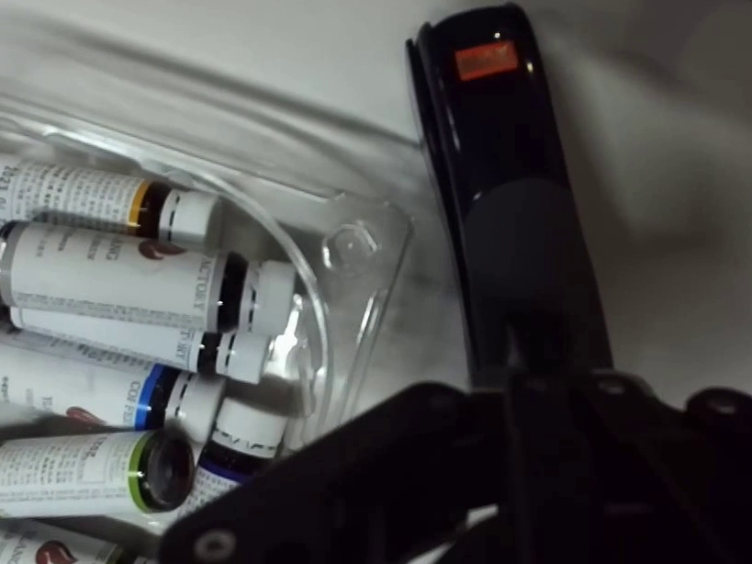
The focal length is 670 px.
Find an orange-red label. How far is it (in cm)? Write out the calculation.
Location: (491, 59)
Edges: (457, 67), (516, 53)
Apparent size = sqrt((516 - 457)^2 + (67 - 53)^2) = 61 px
Physical size ≈ 1.5 cm
Distance = focal length * physical size / apparent size = 670 * 1.5 / 61 = 16.5 cm
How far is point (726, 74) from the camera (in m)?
0.219
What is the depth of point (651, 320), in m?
0.233
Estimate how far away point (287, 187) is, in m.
0.218
